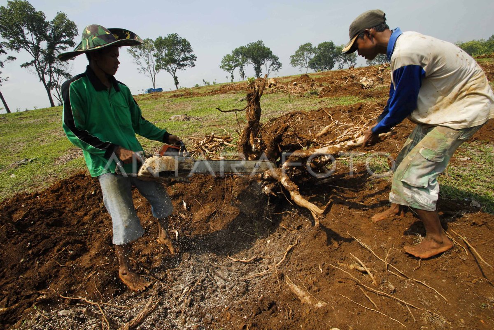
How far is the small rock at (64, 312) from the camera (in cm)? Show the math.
Edge pixels: (57, 312), (73, 312)
Physical span ≈ 12.5 cm
Span in pixels = 73 - 57 = 16 px
Focal length ≈ 240 px
Depth = focal length · physical span / span in pixels = 240 · 12.5 / 16 = 187.5 cm
